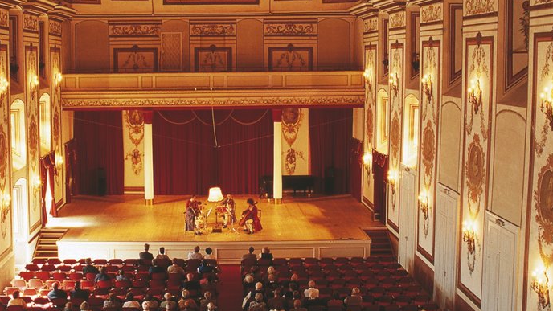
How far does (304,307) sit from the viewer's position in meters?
16.4

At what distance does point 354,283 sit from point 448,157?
4096mm

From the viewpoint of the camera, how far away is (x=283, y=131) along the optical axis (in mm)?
32011

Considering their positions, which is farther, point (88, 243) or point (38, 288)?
point (88, 243)

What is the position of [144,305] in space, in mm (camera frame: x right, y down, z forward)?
(-2947, 3350, 15925)

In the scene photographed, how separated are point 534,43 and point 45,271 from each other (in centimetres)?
1404

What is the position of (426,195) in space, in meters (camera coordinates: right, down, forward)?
(4.13, 1.11, 20.19)

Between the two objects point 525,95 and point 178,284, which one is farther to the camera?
point 178,284

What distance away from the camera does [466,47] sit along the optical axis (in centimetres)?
1699

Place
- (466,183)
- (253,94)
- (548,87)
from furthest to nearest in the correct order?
(253,94)
(466,183)
(548,87)

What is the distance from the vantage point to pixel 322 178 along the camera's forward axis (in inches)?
1262

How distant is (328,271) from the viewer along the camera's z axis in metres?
20.0

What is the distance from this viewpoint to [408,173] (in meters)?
22.3

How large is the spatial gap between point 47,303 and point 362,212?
1383 centimetres

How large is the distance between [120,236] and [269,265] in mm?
6331

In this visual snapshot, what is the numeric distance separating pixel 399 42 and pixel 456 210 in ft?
23.6

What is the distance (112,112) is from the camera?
31.0m

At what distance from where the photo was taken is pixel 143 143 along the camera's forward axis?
30993 millimetres

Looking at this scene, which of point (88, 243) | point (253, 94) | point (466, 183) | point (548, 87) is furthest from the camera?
point (253, 94)

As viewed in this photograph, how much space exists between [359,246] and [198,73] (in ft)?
31.5

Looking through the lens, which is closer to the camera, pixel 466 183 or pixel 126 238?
pixel 466 183

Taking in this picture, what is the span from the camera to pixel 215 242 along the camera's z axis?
2364 cm

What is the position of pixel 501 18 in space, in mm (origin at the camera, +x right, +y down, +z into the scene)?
(4691, -2871, 15256)
